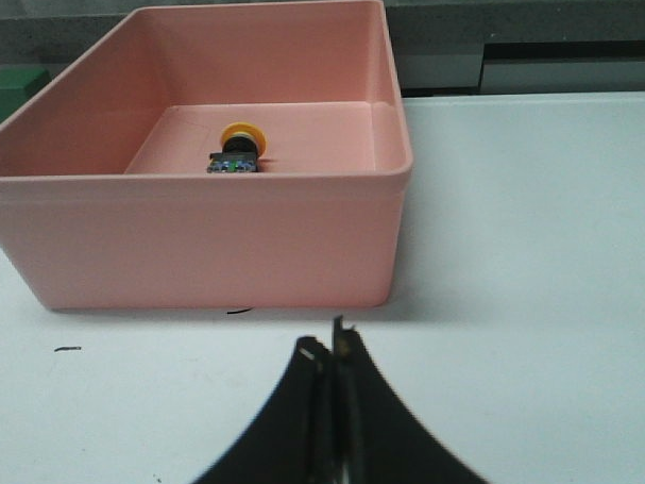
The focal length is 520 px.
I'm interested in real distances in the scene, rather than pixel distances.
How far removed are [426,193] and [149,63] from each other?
12.08 inches

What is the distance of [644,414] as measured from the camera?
259 millimetres

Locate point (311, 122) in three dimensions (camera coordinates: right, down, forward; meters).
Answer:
(-0.011, -0.119, 0.521)

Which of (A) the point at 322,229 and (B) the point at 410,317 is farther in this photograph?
(B) the point at 410,317

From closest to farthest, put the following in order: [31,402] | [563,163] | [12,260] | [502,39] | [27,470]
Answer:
[27,470]
[31,402]
[12,260]
[563,163]
[502,39]

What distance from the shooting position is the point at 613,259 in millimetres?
348

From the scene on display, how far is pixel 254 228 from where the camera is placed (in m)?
0.276

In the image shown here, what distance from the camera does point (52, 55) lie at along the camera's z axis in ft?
1.808

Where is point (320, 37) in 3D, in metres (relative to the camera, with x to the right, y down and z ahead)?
(-0.002, -0.200, 0.512)

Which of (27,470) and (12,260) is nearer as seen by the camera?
(27,470)

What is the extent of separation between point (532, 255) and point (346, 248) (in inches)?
5.72

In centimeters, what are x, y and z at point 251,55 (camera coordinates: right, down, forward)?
(-7.2, -18.8, 52.6)

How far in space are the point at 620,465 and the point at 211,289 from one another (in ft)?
0.732

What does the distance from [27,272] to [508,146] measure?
0.391 meters

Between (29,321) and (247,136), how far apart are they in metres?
0.210

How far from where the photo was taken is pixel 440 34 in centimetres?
52.5

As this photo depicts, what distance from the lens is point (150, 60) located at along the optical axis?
52.1 centimetres

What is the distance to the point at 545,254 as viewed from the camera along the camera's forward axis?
35.4 centimetres

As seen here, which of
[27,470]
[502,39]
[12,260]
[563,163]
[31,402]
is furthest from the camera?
[502,39]

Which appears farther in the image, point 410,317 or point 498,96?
point 498,96

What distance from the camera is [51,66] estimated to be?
0.559m

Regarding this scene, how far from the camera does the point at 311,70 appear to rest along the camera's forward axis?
1.749ft

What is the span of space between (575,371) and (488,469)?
7.8 cm
